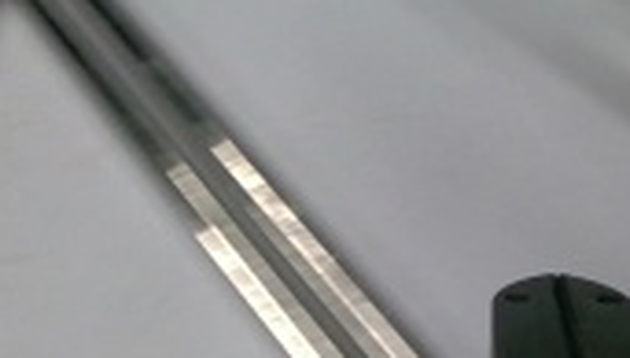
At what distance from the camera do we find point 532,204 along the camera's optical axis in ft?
0.48

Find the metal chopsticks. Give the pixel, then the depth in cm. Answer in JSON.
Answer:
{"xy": [289, 297], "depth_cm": 14.9}

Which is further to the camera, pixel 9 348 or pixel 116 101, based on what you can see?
pixel 116 101

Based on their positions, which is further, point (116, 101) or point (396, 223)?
point (116, 101)

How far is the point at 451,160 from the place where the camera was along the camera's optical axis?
6.08 inches

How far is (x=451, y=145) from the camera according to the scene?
15.6cm

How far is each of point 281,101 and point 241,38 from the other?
0.066 ft

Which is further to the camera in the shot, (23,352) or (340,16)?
(340,16)

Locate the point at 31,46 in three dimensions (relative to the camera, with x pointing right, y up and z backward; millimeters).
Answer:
(-61, 28, -198)

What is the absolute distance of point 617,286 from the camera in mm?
133

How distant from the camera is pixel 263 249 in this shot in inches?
6.13

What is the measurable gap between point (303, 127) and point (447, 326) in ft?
0.17

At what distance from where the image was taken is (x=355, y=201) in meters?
0.16

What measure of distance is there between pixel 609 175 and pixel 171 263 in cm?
8.5

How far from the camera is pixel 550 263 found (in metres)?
0.14

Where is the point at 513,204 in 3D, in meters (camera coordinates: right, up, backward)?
(0.037, -0.005, -0.146)

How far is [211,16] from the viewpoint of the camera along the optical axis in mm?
189
